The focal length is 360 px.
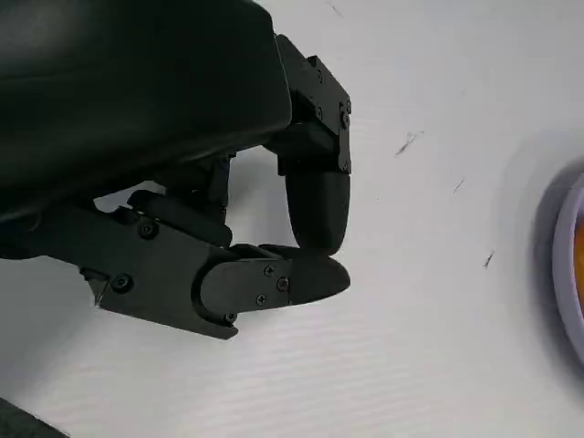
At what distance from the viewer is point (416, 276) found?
21.0cm

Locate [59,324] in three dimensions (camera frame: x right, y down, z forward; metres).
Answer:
(-0.104, 0.046, 0.156)

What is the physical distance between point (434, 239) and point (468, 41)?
0.489 feet

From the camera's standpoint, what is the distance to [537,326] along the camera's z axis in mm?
228

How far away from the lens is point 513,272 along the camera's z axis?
0.230 m

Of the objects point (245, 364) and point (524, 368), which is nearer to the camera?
point (245, 364)

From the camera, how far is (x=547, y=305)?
0.233 metres

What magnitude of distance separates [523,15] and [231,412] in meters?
0.343

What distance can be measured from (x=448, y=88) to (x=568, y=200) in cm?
11.3

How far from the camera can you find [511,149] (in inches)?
9.76

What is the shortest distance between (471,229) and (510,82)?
0.120 m

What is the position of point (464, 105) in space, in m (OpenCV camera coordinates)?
(0.114, -0.079, 0.243)

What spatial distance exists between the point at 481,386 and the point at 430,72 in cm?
20.0

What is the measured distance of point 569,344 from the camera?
9.19 inches

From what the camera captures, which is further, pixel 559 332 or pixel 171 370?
pixel 559 332

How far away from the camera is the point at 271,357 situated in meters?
0.179

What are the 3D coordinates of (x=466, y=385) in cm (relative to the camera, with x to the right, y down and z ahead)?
(9.8, 9.6, 20.7)

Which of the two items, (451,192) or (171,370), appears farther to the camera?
(451,192)

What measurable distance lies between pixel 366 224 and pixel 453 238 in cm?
6.0

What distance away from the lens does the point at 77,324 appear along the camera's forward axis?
0.158 meters

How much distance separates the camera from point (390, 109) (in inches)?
8.80
